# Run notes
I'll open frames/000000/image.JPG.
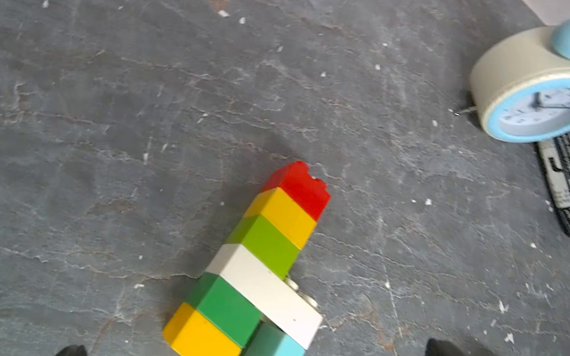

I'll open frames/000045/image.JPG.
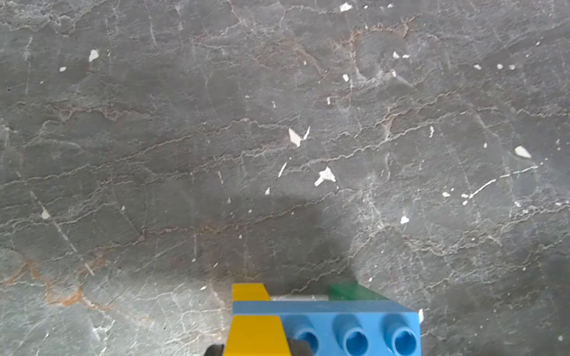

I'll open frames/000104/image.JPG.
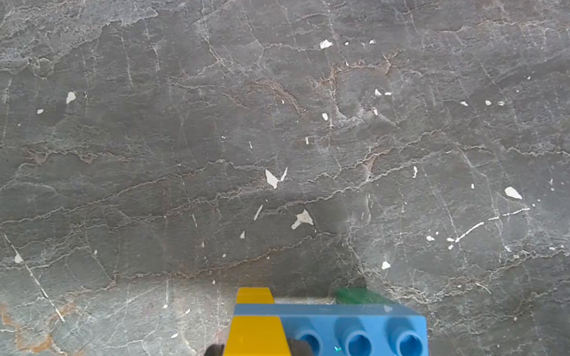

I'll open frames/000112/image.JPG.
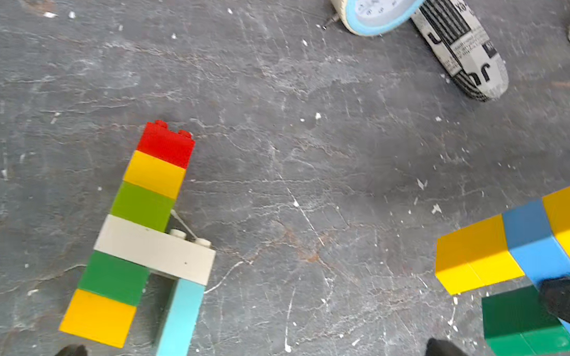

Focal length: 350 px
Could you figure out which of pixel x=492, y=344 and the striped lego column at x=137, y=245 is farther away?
pixel x=492, y=344

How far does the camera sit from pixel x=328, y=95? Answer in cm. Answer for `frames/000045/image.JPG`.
18.6cm

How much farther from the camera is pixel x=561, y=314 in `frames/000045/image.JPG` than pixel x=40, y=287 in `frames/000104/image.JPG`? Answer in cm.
4.0cm

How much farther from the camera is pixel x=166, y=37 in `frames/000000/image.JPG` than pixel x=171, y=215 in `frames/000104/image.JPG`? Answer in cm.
5.4cm

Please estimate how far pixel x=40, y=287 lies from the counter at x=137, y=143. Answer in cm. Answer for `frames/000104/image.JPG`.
7.7cm

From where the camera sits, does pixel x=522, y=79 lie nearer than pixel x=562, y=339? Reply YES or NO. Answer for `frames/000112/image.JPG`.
NO

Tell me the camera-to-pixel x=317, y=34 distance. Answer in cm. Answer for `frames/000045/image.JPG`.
18.9cm

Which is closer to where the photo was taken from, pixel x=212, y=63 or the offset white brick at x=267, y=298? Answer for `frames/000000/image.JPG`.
the offset white brick at x=267, y=298

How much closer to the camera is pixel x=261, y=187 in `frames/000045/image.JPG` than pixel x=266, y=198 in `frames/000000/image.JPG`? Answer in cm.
3.1cm

